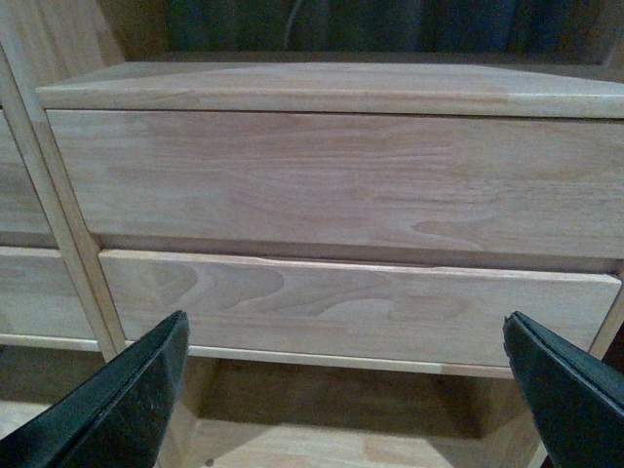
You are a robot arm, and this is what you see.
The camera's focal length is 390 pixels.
Taking the point at column 519, row 332 as the reference, the point at column 458, row 193 is farther away by 25.5 centimeters.
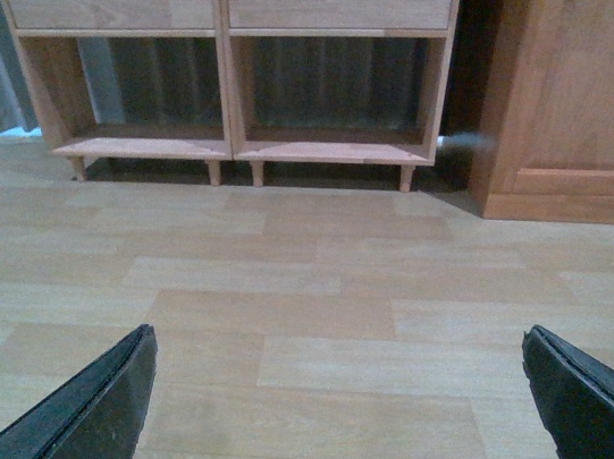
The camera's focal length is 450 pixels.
Taking the point at column 94, row 387 as the reference, the point at column 469, row 341 is farther away by 76.5 centimeters.
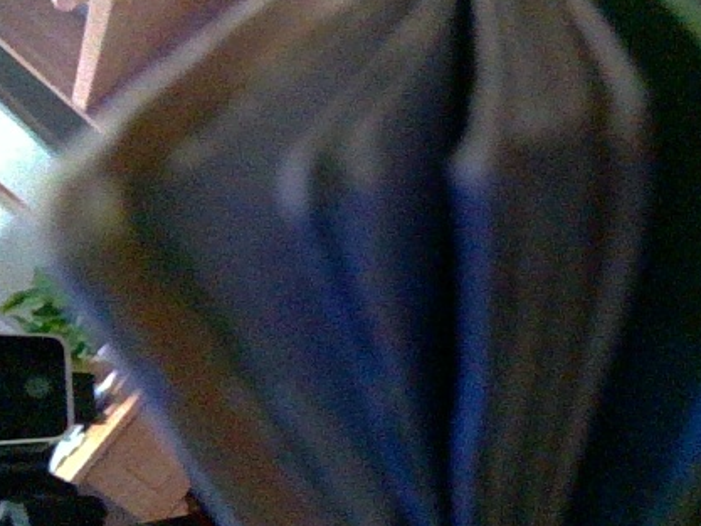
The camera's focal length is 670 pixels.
Taking the point at column 335, row 12 as the reference, the point at column 76, row 395 is farther away by 18.1 centimeters.
